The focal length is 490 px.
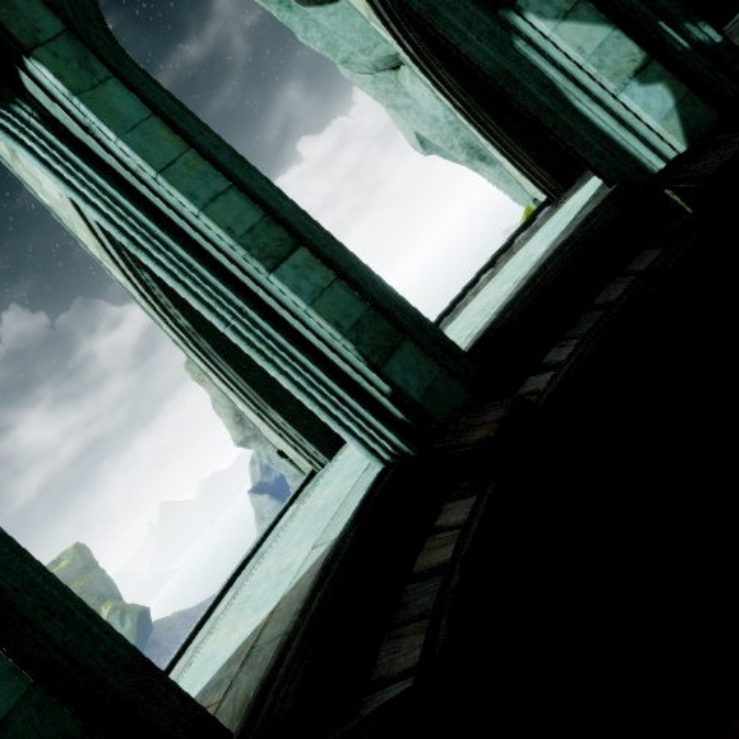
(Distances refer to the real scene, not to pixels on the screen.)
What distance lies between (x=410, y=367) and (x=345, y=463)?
2.61 meters

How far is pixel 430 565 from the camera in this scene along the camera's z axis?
3752 mm

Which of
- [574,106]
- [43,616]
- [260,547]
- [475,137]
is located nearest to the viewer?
[43,616]

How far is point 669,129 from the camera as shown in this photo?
14.1 feet

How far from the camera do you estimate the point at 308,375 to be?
420 centimetres

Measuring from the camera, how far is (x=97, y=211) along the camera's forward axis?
4004 millimetres

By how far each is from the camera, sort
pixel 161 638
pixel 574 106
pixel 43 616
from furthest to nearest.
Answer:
1. pixel 161 638
2. pixel 574 106
3. pixel 43 616

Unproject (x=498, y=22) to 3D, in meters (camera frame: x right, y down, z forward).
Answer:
(1.13, -3.09, 4.32)

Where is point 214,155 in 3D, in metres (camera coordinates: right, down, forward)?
(-1.40, -1.93, 4.20)

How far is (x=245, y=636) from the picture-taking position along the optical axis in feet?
14.0

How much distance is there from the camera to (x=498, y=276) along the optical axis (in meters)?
7.10

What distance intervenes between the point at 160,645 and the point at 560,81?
229 feet

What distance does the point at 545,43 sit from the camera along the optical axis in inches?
171

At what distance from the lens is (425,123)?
32.8 ft

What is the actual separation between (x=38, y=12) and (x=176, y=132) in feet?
4.44

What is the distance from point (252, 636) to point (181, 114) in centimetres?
465

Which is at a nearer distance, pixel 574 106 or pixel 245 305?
pixel 245 305

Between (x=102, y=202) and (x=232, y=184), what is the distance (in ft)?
3.83

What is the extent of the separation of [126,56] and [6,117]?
1208 millimetres

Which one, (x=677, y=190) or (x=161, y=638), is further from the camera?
(x=161, y=638)

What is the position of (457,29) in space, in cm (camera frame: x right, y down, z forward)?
(81, -317, 450)

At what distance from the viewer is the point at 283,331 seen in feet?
13.7
